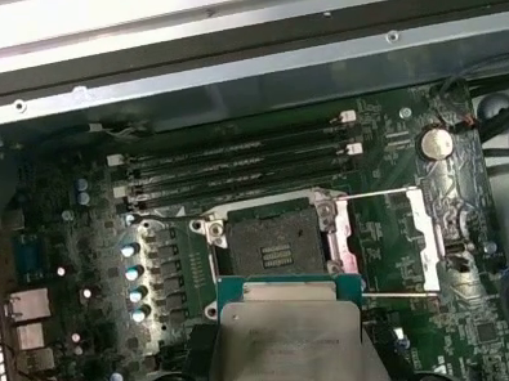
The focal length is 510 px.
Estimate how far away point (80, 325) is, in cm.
32.4
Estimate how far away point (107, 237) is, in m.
0.329
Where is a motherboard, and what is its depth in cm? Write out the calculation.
Pixel: (369, 185)
Edge pixels: (51, 300), (497, 236)
Size in pixels = √((497 - 51)² + (300 - 236)²) = 451 px
Actual size ≈ 28.2 cm
Distance from the camera = focal length × actual size / size in pixels = 510 × 28.2 / 451 = 31.9 cm
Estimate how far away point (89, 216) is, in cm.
33.0
